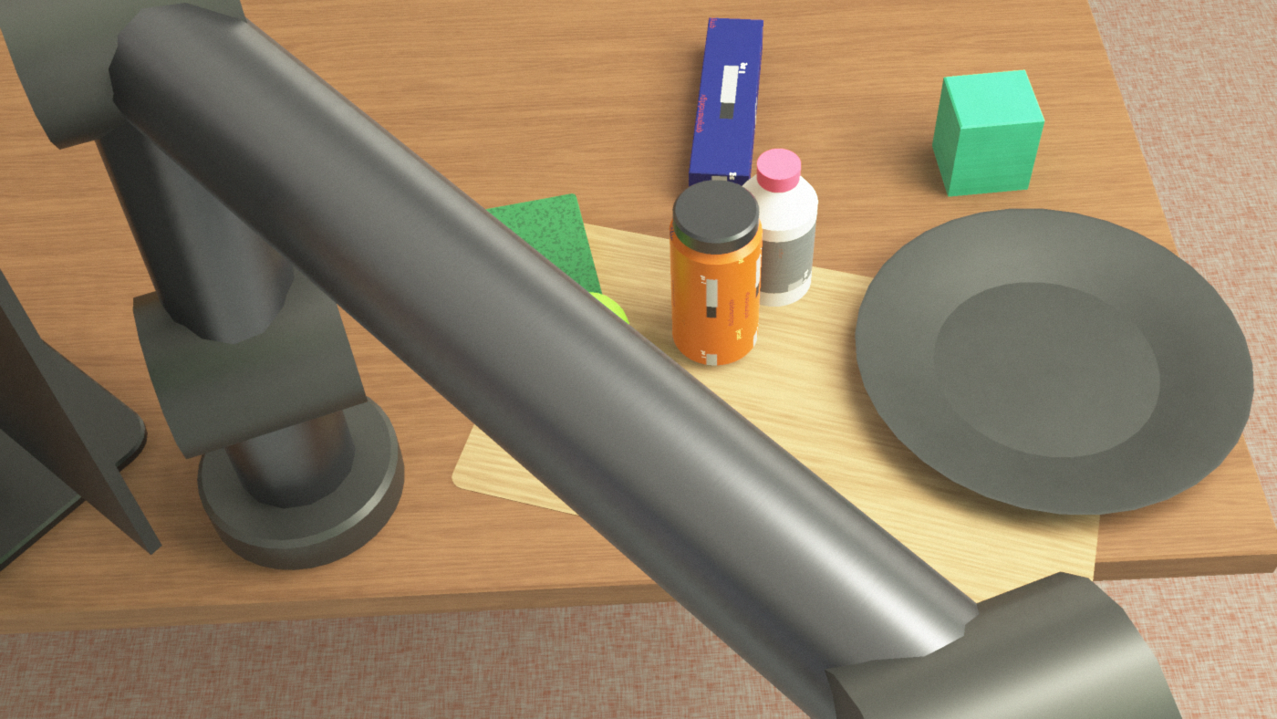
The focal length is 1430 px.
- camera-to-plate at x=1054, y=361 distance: 1.010 m
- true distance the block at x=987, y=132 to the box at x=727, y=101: 0.208 m
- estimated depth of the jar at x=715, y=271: 0.937 m
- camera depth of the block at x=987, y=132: 1.066 m
